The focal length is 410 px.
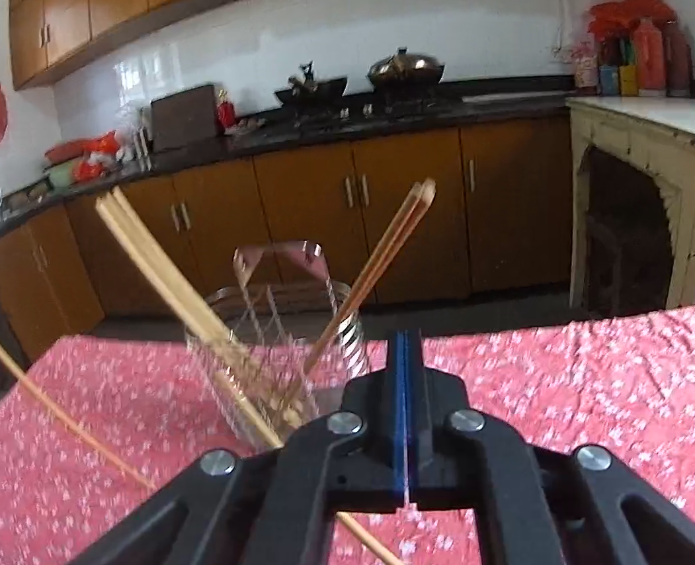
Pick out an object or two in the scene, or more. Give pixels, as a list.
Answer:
- chopstick (73, 425)
- basket (279, 354)

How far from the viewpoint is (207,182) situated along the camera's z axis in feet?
4.878

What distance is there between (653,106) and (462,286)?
965mm

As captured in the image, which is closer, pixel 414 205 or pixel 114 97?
pixel 414 205

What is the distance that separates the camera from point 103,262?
70.63 inches

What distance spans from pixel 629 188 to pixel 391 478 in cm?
145.9

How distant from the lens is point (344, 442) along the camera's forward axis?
78 millimetres

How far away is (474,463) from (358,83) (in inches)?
75.30

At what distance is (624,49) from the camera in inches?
50.07

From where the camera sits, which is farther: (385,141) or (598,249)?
(385,141)

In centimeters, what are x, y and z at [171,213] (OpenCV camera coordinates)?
(-74.3, -27.0, 157.5)

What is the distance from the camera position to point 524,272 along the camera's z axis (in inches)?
57.97

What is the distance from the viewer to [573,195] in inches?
48.63

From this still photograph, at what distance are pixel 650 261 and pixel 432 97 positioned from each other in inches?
41.56

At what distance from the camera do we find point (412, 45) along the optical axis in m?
1.606

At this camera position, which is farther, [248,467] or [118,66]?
[118,66]

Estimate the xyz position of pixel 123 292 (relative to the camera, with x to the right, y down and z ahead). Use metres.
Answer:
(-1.152, 0.074, 1.859)

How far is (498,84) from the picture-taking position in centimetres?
160.5
